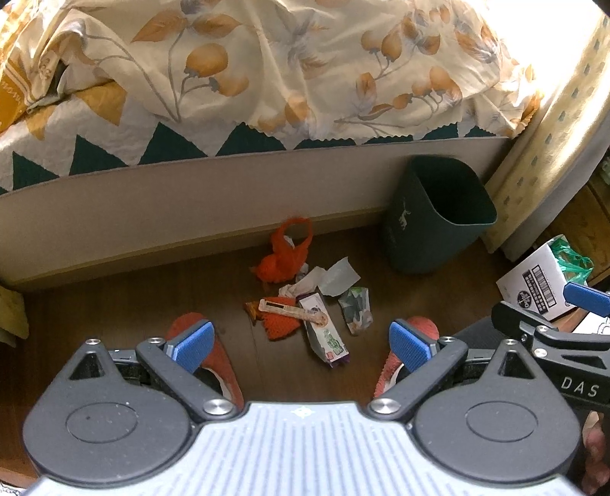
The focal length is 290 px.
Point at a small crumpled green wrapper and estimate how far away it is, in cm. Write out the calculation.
Pixel: (357, 309)
Opposite edges: (351, 287), (359, 333)
Size in pixels = √((359 − 351)² + (333 − 287)²) = 47 px
Physical size ≈ 12.2 cm
Depth = focal length × physical size / size in pixels = 290 × 12.2 / 47 = 75.3 cm
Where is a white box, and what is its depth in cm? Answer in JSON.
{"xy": [534, 279], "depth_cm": 67.2}
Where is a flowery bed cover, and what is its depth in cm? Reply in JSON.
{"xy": [267, 65], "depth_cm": 33.5}
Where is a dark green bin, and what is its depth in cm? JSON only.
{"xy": [439, 225], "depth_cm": 60.0}
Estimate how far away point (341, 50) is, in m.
0.365
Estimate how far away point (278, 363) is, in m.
0.660
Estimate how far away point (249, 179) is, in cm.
58.1
